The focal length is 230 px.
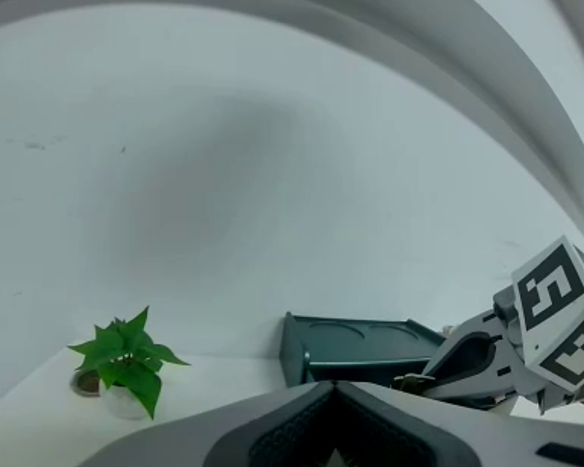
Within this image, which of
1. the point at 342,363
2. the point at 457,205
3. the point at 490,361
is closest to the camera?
the point at 490,361

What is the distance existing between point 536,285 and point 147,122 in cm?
48.9

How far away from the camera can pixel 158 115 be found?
1.040 feet

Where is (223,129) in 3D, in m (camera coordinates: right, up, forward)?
(-0.104, 0.156, 0.336)

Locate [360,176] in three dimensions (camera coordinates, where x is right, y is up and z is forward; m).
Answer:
(0.114, 0.100, 0.378)

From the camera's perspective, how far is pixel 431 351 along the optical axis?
0.874ft

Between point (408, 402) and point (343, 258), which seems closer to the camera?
point (408, 402)

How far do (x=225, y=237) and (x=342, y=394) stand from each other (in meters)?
0.284

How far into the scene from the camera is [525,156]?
1.668 feet

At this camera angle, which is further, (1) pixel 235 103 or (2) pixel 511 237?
(2) pixel 511 237

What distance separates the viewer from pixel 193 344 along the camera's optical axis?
0.316 m

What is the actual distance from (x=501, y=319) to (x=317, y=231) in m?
0.273

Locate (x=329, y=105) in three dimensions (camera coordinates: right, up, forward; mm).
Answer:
(58, 221, 370)

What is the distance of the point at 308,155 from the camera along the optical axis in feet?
1.185

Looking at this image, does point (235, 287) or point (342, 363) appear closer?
point (342, 363)

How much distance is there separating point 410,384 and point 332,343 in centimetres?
11.1

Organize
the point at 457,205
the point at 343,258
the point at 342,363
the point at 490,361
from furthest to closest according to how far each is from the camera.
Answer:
the point at 457,205
the point at 343,258
the point at 342,363
the point at 490,361

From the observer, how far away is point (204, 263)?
0.326 meters

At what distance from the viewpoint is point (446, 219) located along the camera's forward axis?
1.379 feet

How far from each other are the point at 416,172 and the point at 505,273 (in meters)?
0.439

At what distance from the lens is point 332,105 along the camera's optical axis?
1.217 ft

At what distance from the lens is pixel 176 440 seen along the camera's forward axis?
52mm

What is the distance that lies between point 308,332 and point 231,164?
0.872ft
